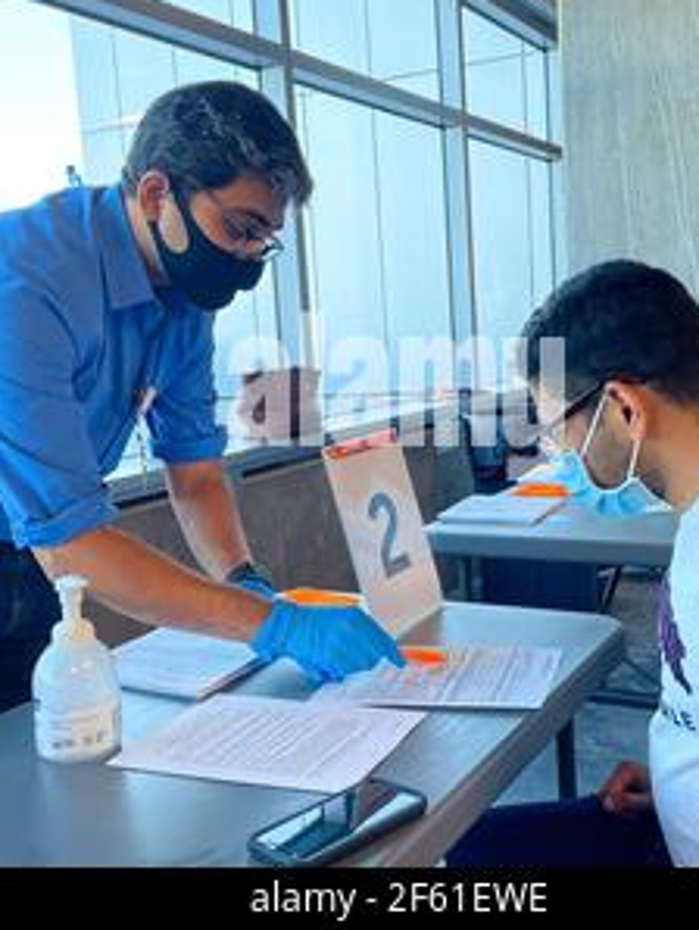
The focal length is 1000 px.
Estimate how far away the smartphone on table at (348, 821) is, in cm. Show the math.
Opposite edges: (261, 864), (413, 789)
Physical size across the view ≈ 14.0 cm
Size in the image = √((413 − 261)² + (864 − 789)²) = 169 px
Depth = focal length × physical size ÷ size in the image = 1000 × 14.0 ÷ 169 = 82.8 cm
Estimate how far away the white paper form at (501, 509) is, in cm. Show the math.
Opposite edges: (446, 509), (556, 509)
Physical size across the view ≈ 24.1 cm
Size in the image = 556 − 446 = 110 px
Depth = focal length × physical size ÷ size in the image = 1000 × 24.1 ÷ 110 = 219.1 cm
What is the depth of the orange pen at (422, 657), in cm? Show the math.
Opposite edges: (402, 655), (447, 660)
Physical size across the view ≈ 5.7 cm
Size in the image = √((447 − 402)² + (660 − 655)²) = 45 px
Depth = focal length × physical size ÷ size in the image = 1000 × 5.7 ÷ 45 = 126.7 cm
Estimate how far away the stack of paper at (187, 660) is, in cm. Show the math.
Opposite edges: (112, 650), (251, 674)
Physical size across the view ≈ 18.1 cm
Size in the image = √((251 − 112)² + (674 − 650)²) = 141 px
Depth = focal length × physical size ÷ size in the image = 1000 × 18.1 ÷ 141 = 128.4 cm
